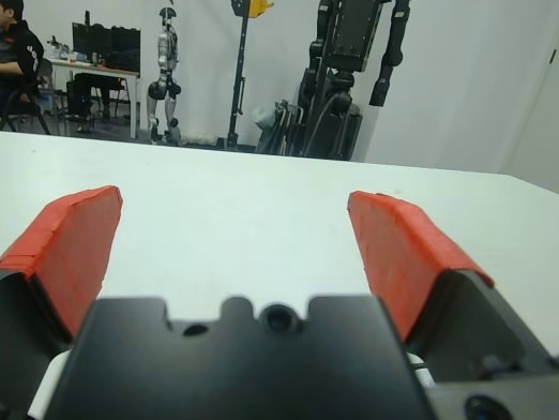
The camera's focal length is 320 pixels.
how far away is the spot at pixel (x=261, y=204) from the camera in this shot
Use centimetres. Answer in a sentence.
The spot at pixel (x=261, y=204) appears at a camera distance of 48.1 centimetres.
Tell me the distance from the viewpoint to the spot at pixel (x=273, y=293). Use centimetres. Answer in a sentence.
The z-distance from the camera to the spot at pixel (x=273, y=293) is 27.9 centimetres.
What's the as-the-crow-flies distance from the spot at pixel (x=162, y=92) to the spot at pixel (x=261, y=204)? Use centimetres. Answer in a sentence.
From the spot at pixel (x=162, y=92) to the spot at pixel (x=261, y=204) it is 269.8 centimetres.
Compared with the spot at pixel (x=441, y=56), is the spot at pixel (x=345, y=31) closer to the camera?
Yes.
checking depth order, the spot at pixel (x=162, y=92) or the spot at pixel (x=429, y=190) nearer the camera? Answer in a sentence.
Weighing the spot at pixel (x=162, y=92) against the spot at pixel (x=429, y=190) for camera distance, the nearer is the spot at pixel (x=429, y=190).
